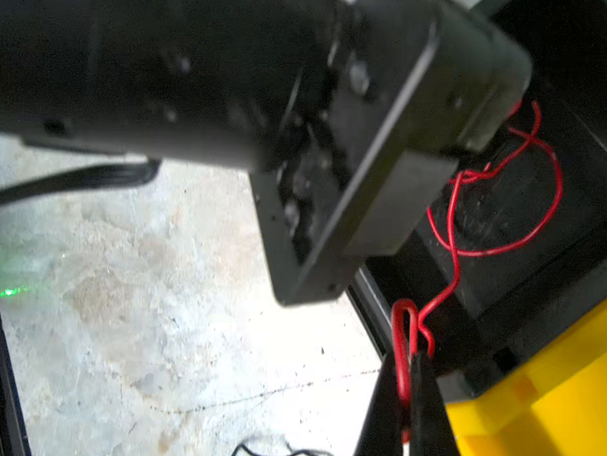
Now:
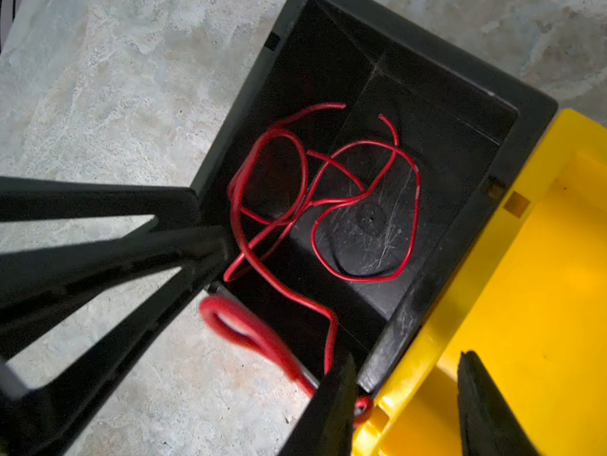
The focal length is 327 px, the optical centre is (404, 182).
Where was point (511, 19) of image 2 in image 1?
out of view
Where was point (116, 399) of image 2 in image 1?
[136, 252]
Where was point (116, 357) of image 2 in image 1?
moved
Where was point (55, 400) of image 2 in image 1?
moved
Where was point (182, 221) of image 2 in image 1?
moved
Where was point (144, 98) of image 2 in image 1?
out of view
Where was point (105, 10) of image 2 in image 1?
out of view
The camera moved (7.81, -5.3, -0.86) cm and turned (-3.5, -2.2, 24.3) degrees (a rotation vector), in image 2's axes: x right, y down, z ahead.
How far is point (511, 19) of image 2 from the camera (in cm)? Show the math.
In image 1: out of view, so can't triangulate
Depth by eye ≈ 19.2 cm
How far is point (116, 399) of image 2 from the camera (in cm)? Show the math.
In image 1: (136, 252)
Lens distortion: small, but non-square pixels can throw off triangulation
Depth by eye ≈ 26.4 cm
